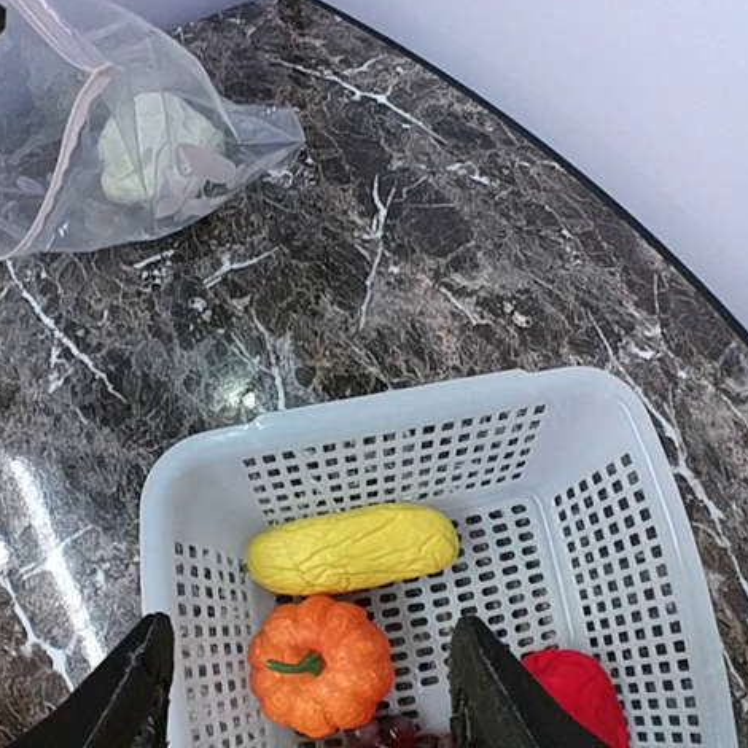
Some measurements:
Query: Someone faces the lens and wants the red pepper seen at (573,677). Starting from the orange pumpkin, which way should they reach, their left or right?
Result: left
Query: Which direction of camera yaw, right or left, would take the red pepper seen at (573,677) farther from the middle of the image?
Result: left
